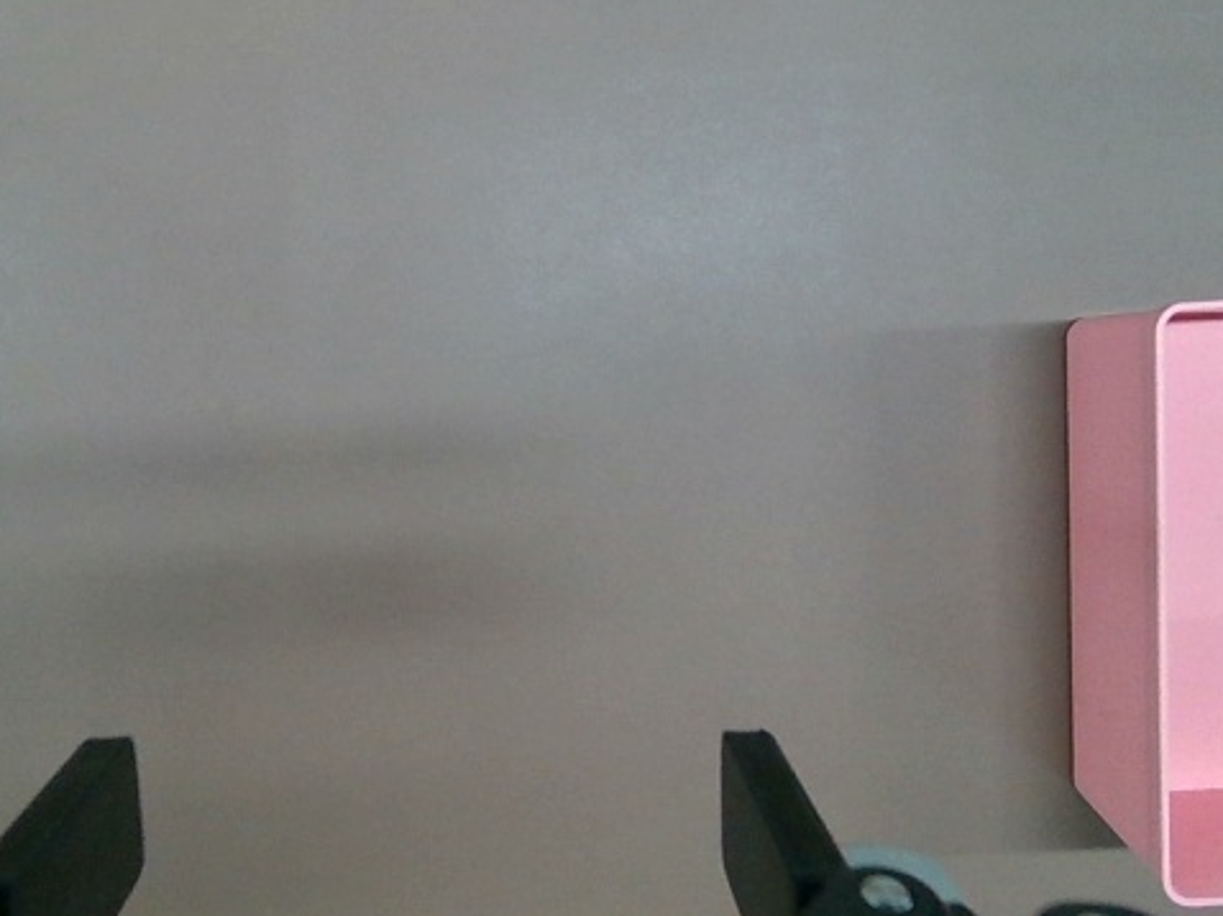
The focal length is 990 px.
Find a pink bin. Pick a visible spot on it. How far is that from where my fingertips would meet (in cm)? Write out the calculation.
Where the fingertips would meet: at (434, 745), depth ~ 16.4 cm
Pink bin: at (1191, 395), depth ~ 59.6 cm
Ahead = object depth - fingertip depth = 59.6 - 16.4 = 43.2 cm
Right of the fingertips ~ 43.1 cm
Down from the fingertips ~ -5.4 cm
Total distance = sqrt(ahead**2 + right**2 + down**2) = sqrt(43.2**2 + 43.1**2 + (-5.4)**2) = 61.3 cm
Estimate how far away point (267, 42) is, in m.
0.597
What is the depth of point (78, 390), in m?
0.614
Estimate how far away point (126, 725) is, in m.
0.628
